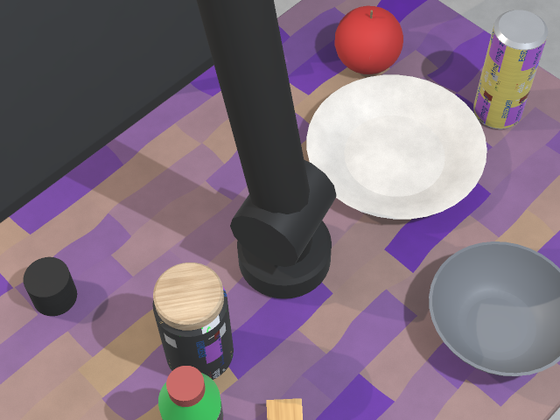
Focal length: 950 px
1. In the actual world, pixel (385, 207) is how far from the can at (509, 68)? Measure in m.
0.186
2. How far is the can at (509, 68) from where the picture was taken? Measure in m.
0.952
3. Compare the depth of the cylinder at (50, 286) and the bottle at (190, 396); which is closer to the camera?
bottle
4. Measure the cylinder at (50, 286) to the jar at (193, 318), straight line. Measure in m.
0.185
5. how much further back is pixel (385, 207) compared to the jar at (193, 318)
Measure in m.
0.187
